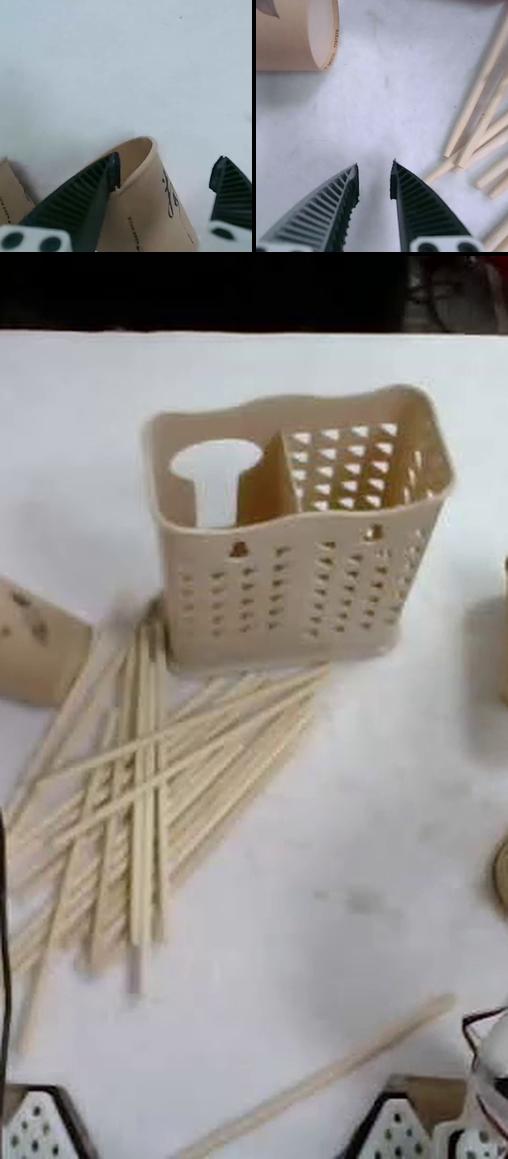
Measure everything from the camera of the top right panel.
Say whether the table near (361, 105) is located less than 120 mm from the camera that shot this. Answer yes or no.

no

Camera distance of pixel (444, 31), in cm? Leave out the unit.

15.8

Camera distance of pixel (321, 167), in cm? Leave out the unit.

16.0

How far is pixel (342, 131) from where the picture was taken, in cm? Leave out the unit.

16.1

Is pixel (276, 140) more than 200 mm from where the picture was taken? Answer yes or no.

no

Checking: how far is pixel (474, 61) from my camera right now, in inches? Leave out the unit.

5.9

